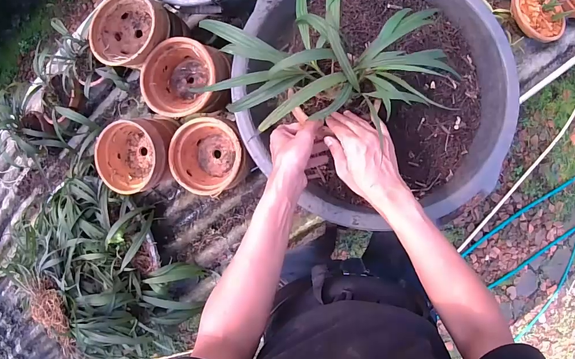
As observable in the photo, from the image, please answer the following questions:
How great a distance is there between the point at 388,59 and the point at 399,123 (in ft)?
0.677

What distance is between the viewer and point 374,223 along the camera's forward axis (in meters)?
0.608

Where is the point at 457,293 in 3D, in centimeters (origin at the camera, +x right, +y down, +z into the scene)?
(21.1, 13.9, 38.7)

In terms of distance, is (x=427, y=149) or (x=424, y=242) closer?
(x=424, y=242)

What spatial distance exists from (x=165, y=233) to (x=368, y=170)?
25.84 inches

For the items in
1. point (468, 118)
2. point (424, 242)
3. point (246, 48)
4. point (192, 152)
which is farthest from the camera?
point (192, 152)

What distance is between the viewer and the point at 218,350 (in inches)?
15.60

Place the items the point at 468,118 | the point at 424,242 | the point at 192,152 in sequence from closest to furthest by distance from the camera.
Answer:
the point at 424,242 < the point at 468,118 < the point at 192,152

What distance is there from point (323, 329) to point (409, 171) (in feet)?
1.322

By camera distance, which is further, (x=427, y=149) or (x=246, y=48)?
(x=427, y=149)

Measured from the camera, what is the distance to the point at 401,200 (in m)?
0.463

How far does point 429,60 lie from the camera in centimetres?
45.9

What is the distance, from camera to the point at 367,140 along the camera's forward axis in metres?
0.472

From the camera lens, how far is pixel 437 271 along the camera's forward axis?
1.355ft

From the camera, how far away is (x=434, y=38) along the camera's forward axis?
2.038 ft

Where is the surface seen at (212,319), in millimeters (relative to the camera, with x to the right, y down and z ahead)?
(-97, 177, 420)

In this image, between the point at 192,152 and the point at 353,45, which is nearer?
the point at 353,45

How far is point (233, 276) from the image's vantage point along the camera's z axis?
44.6 cm

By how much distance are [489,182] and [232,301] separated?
48.7cm

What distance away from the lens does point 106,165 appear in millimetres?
673

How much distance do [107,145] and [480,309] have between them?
0.725 metres

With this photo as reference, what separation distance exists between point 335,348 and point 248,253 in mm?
183

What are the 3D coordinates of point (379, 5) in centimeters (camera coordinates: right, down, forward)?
(18.0, -35.3, 63.2)
